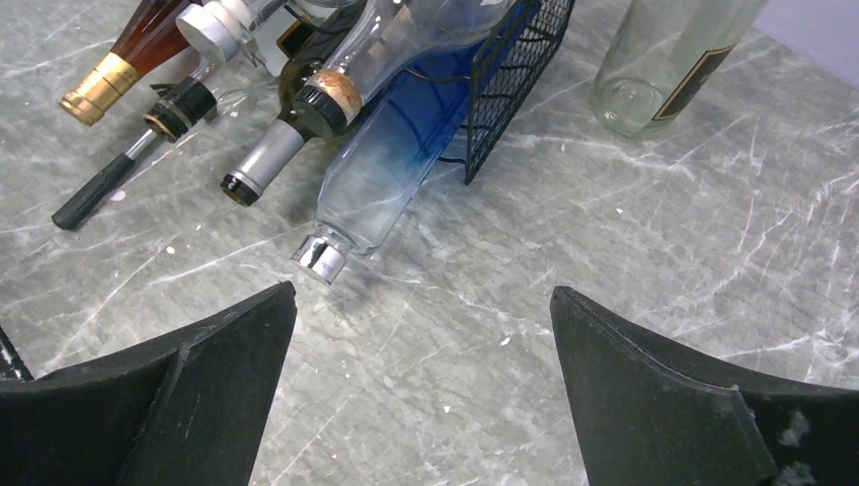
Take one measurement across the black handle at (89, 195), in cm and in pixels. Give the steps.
Real size ~ 8.0 cm
Edge pixels: (58, 226), (129, 158)
Size in pixels = sqrt((129 - 58)**2 + (226 - 158)**2) = 98 px
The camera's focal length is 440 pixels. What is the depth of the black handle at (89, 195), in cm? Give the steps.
Distance from the camera = focal length * real size / size in pixels = 440 * 8.0 / 98 = 35.9 cm
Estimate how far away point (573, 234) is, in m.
0.376
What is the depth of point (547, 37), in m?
0.435
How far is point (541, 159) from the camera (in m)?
0.402
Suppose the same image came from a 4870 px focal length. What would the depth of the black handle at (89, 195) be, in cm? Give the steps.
Distance from the camera = focal length * real size / size in pixels = 4870 * 8.0 / 98 = 397.6 cm
